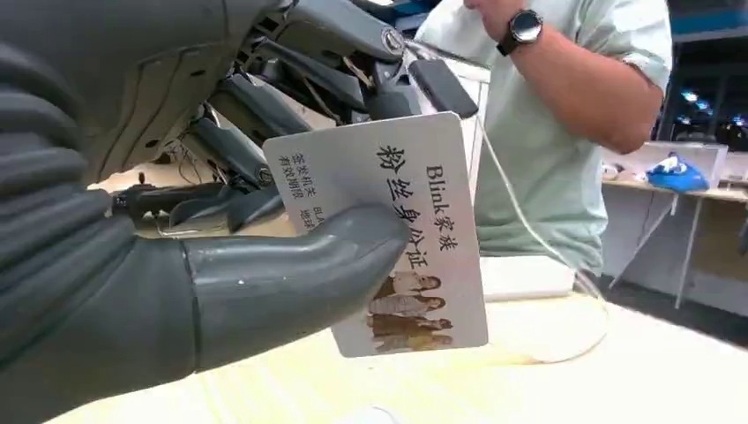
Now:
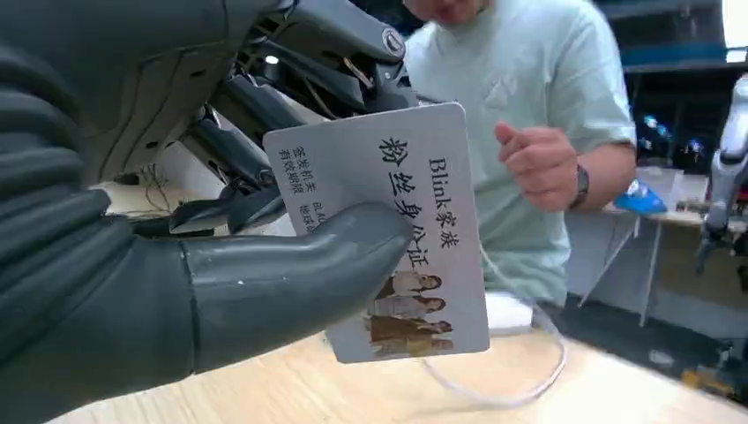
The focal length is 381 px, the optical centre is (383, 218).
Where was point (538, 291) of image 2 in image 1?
[575, 260]
